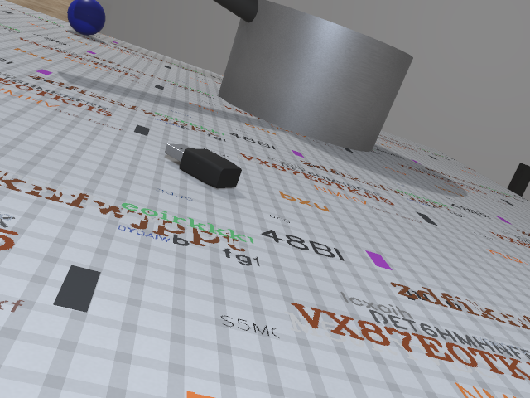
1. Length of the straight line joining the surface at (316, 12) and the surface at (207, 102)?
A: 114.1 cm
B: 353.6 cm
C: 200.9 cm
B
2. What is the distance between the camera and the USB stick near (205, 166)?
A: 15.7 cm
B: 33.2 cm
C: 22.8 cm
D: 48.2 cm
C
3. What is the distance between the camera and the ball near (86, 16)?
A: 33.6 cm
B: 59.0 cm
B
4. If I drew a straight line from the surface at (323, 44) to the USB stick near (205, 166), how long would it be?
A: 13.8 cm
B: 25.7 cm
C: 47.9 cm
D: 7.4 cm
B
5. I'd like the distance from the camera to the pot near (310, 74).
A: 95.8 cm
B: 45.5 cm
B
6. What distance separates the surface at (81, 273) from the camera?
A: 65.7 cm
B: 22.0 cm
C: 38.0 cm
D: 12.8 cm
D
